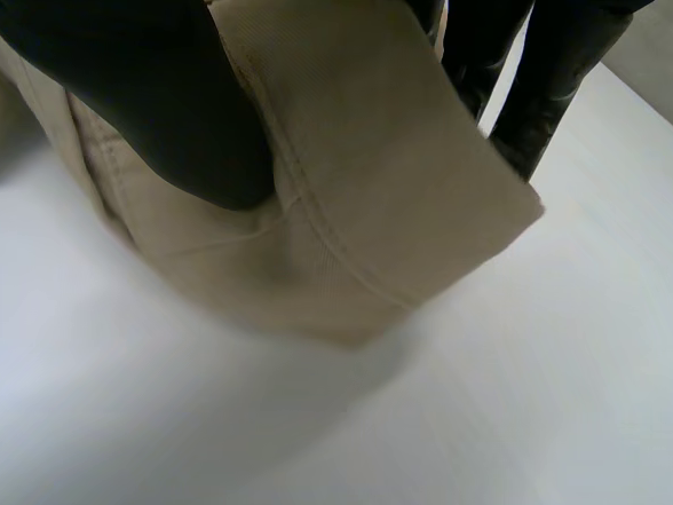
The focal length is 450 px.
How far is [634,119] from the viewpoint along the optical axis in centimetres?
51.8

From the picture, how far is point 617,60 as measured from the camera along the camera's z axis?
57.2cm

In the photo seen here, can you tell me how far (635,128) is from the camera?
51.0 cm

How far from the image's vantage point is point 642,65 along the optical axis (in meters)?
0.552

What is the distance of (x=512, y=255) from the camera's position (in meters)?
0.405

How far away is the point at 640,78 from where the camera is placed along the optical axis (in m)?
0.557

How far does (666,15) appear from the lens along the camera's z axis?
1.708ft
